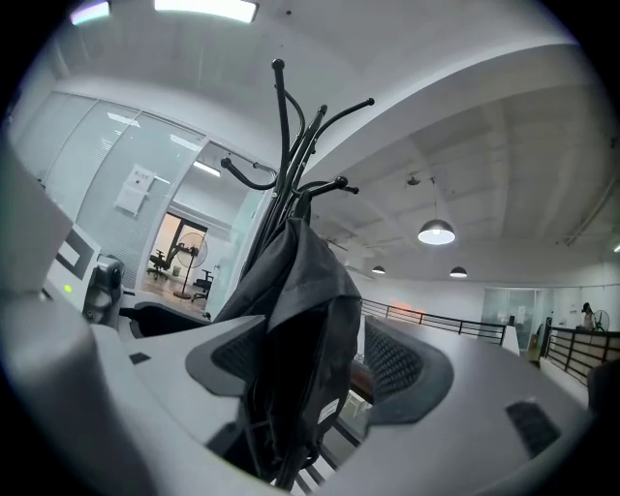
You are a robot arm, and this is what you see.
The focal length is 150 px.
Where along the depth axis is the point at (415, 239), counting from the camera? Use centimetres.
384.4

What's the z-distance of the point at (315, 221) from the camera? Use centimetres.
458.8

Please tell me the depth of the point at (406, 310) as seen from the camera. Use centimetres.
457.9

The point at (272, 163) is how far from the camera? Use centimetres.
164.4

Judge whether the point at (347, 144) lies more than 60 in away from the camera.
nope

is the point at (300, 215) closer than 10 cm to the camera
nope

